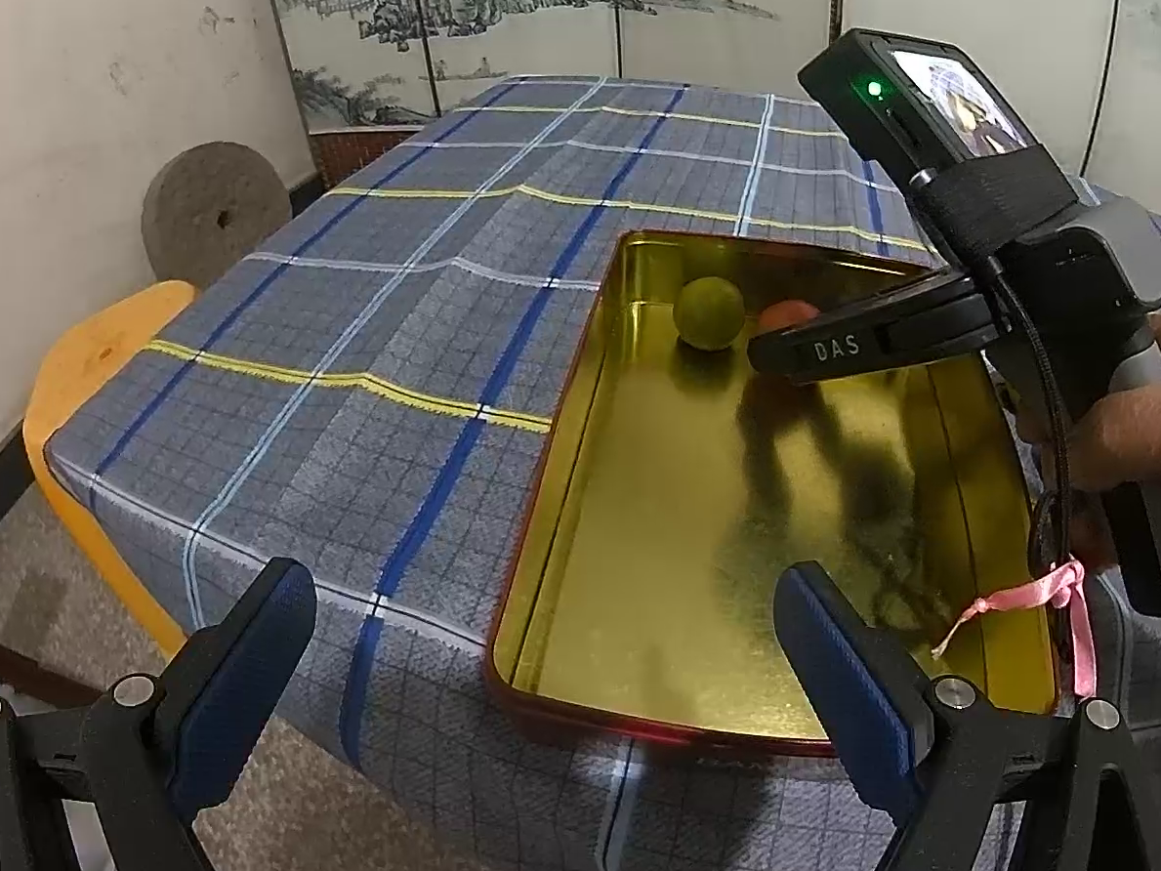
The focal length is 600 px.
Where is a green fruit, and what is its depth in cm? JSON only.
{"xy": [711, 313], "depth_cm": 28.0}
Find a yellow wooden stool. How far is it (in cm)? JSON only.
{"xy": [98, 345], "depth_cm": 65.5}
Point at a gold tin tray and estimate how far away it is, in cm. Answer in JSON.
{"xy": [688, 476], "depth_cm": 24.4}
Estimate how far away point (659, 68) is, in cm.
107.5
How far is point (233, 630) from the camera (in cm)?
8.2
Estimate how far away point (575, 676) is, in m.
0.189
